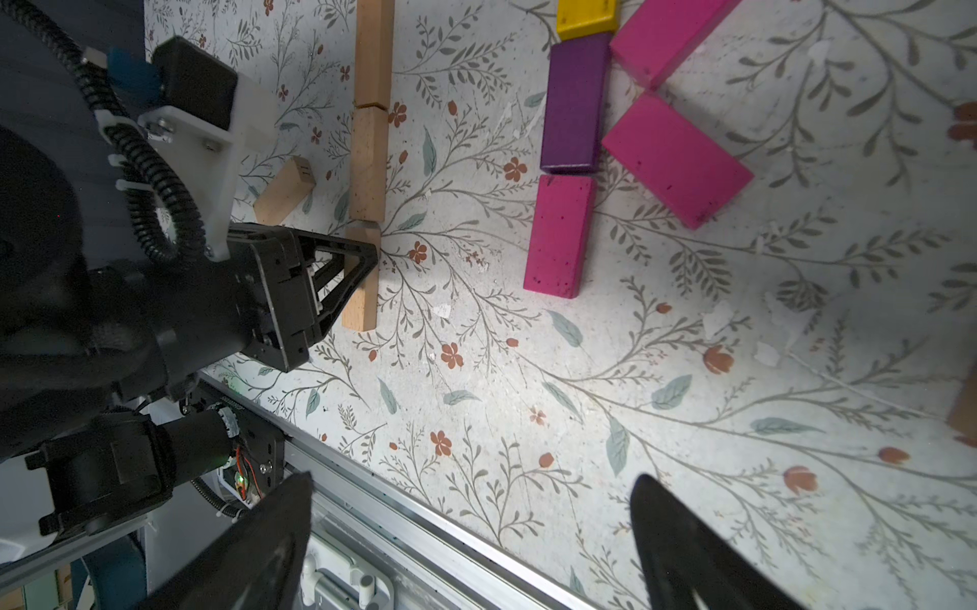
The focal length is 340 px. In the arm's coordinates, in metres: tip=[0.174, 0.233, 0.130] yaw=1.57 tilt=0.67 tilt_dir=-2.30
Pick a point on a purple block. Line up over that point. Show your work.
Purple block: at (581, 56)
Where the gripper would land: (581, 384)
Offset right in the picture ≈ 0.002 m
Offset up in the picture ≈ 0.162 m
Picture right, in the arm's axes = (cos(yaw), sin(yaw)) = (cos(1.57), sin(1.57)) = (0.001, 1.000)
Picture up, in the arm's axes = (-sin(yaw), cos(yaw)) = (-1.000, 0.001)
Move = offset right × picture right + offset up × picture up = 0.002 × (0.001, 1.000) + 0.162 × (-1.000, 0.001) = (-0.162, 0.002) m
New position = tip + move = (0.174, 0.233) + (-0.162, 0.002) = (0.012, 0.235) m
Length of the move = √((-0.162)² + 0.002²) = 0.162 m
Already lined up (within 0.02 m)? 0.162 ≥ 0.02, so no
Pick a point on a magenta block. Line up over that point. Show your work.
Magenta block: at (565, 195)
Where the gripper would land: (581, 384)
Offset right in the picture ≈ -0.006 m
Offset up in the picture ≈ 0.098 m
Picture right, in the arm's axes = (cos(yaw), sin(yaw)) = (cos(1.57), sin(1.57)) = (0.001, 1.000)
Picture up, in the arm's axes = (-sin(yaw), cos(yaw)) = (-1.000, 0.001)
Move = offset right × picture right + offset up × picture up = -0.006 × (0.001, 1.000) + 0.098 × (-1.000, 0.001) = (-0.098, -0.006) m
New position = tip + move = (0.174, 0.233) + (-0.098, -0.006) = (0.076, 0.227) m
Length of the move = √((-0.098)² + (-0.006)²) = 0.098 m
Already lined up (within 0.02 m)? 0.098 ≥ 0.02, so no
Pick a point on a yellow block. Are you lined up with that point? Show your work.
Yellow block: at (585, 22)
Where the gripper would land: (581, 384)
Offset right in the picture ≈ 0.004 m
Offset up in the picture ≈ 0.177 m
Picture right, in the arm's axes = (cos(yaw), sin(yaw)) = (cos(1.57), sin(1.57)) = (0.001, 1.000)
Picture up, in the arm's axes = (-sin(yaw), cos(yaw)) = (-1.000, 0.001)
Move = offset right × picture right + offset up × picture up = 0.004 × (0.001, 1.000) + 0.177 × (-1.000, 0.001) = (-0.177, 0.004) m
New position = tip + move = (0.174, 0.233) + (-0.177, 0.004) = (-0.003, 0.237) m
Length of the move = √((-0.177)² + 0.004²) = 0.177 m
Lined up (within 0.02 m)? 0.177 ≥ 0.02, so no
